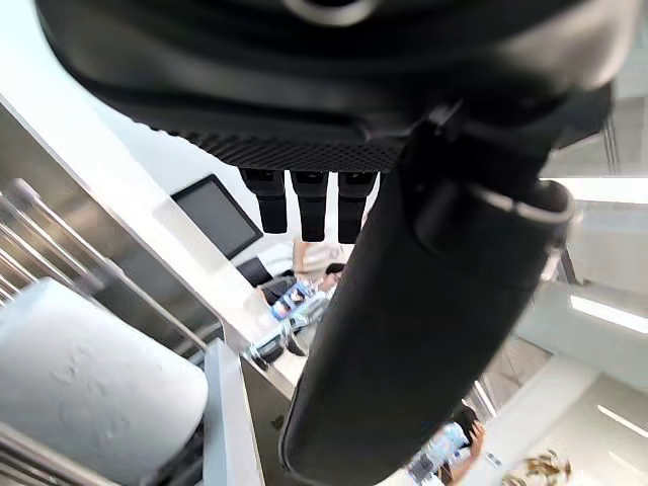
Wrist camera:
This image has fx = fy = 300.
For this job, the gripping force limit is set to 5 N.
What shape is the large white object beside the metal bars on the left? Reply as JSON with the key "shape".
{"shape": "cylinder"}
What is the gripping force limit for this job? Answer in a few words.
5 N
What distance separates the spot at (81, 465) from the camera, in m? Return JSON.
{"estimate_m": 0.144}
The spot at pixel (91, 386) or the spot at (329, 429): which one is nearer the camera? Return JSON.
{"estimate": "spot at (329, 429)"}
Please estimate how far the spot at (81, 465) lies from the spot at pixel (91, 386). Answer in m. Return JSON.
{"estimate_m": 0.037}
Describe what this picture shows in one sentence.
A tilted view past a black gripper shows a white object by metal bars, a pale counter with items and a screen, and people in a bright room.
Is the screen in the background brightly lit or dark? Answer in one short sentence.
The screen is dark.
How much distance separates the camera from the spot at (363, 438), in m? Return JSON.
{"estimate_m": 0.083}
